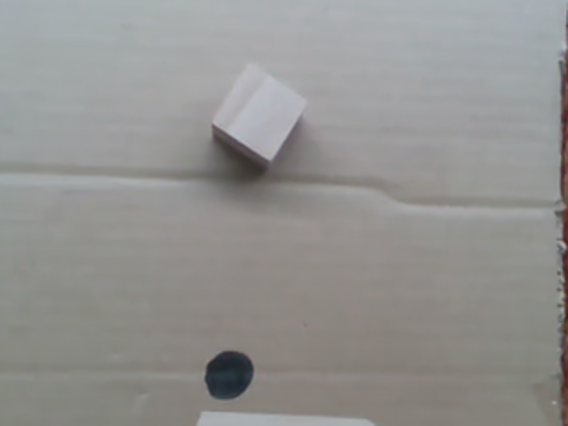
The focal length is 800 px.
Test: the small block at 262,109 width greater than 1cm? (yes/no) yes
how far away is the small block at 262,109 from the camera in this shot 33cm
